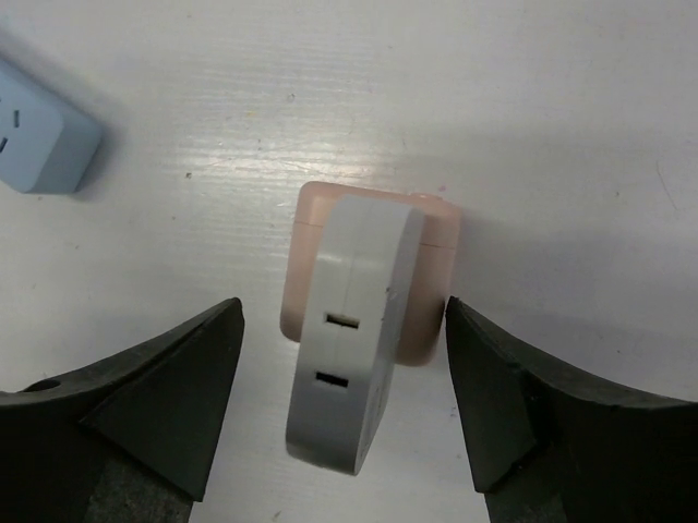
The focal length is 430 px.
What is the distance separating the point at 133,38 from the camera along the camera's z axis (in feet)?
0.690

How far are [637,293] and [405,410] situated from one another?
11.4 cm

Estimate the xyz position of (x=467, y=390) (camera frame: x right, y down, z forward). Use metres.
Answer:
(0.031, 0.037, 0.121)

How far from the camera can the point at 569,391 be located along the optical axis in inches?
2.89

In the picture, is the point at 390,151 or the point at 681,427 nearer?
the point at 681,427

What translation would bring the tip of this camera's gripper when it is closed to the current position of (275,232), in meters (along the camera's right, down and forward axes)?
(-0.034, -0.031, 0.057)

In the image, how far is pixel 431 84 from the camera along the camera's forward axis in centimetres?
18.8

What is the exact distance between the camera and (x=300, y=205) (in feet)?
0.482

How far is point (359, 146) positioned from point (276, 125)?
41 millimetres

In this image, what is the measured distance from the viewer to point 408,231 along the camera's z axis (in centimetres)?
10.7

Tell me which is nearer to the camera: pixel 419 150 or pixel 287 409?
pixel 419 150

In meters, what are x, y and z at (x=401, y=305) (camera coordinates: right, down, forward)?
(0.013, 0.014, 0.126)

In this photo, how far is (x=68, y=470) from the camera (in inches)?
2.49

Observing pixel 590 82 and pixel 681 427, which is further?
pixel 590 82

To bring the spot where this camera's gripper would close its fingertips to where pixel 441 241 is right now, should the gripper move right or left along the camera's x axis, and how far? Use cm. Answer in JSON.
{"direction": "right", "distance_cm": 3.2}

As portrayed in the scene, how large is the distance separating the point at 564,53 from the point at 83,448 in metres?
0.207

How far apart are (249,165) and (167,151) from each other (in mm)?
44

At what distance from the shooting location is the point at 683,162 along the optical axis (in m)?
0.174

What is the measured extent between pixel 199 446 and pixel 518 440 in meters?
0.080

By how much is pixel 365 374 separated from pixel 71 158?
0.193 metres

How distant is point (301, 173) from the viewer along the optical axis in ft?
0.662

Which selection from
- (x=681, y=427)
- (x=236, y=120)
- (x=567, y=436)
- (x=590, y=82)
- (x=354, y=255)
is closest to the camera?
(x=681, y=427)

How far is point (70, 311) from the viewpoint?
23.0 centimetres

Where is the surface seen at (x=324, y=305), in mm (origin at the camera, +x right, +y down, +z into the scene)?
(-8, 11, 98)

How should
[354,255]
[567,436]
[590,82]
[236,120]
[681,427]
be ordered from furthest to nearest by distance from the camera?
[236,120], [590,82], [354,255], [567,436], [681,427]

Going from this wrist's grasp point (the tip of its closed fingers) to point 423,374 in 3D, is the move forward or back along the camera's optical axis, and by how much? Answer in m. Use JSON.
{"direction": "forward", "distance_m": 0.051}

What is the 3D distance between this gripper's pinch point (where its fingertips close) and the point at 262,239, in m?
0.077
